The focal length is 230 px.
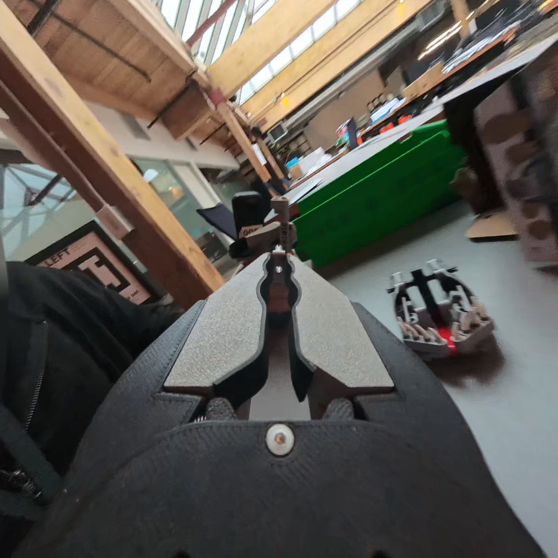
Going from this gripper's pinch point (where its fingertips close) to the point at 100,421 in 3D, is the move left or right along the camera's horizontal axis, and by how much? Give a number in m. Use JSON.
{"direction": "left", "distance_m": 0.042}

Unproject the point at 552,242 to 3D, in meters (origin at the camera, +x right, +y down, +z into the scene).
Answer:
(0.204, -0.028, 0.175)

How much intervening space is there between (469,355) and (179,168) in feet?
17.899

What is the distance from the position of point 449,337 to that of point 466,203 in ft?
0.865

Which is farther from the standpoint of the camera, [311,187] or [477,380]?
[311,187]

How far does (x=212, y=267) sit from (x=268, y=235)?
965 millimetres

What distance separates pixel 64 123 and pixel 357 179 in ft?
3.275

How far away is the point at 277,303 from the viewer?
1.015 feet

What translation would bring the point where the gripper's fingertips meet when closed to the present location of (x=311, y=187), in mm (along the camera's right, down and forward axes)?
(119, -316, 691)

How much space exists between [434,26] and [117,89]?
20.737ft

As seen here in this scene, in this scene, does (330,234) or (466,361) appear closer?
(466,361)

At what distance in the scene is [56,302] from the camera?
1.078ft

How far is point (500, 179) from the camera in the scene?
0.172 meters

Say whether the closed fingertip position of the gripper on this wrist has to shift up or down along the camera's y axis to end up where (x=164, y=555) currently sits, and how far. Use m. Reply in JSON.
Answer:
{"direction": "down", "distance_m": 0.057}

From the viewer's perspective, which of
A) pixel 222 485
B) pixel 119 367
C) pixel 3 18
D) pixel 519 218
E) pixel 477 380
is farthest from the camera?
pixel 3 18

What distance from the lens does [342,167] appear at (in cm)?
102.8

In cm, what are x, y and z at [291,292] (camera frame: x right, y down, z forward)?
(0.6, 0.6, 11.1)

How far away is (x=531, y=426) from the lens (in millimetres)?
118

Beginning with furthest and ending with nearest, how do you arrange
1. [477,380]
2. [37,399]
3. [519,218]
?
1. [37,399]
2. [519,218]
3. [477,380]

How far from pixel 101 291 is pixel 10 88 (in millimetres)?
936

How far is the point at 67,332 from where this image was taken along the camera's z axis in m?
0.317

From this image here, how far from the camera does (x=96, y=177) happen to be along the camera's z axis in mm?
862

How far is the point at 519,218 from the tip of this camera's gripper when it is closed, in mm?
189

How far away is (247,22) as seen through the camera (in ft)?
15.521

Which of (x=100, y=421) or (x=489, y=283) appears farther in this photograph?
(x=489, y=283)

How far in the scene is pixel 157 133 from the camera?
14.395 feet

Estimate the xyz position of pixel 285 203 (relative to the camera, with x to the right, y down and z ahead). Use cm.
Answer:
(0.6, -6.4, 19.7)
